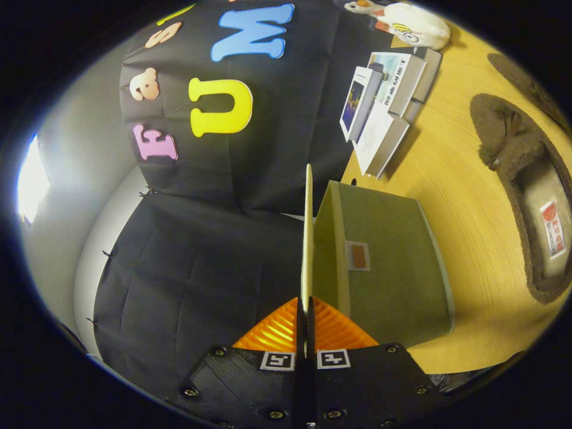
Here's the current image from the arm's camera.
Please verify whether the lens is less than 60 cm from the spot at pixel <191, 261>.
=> No
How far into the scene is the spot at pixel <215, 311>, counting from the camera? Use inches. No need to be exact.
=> 28 in
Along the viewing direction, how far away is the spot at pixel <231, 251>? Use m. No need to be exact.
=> 0.93 m
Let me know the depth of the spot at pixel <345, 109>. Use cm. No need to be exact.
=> 48 cm
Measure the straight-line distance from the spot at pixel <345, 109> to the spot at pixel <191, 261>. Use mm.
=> 972 mm
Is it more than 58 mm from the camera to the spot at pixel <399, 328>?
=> Yes
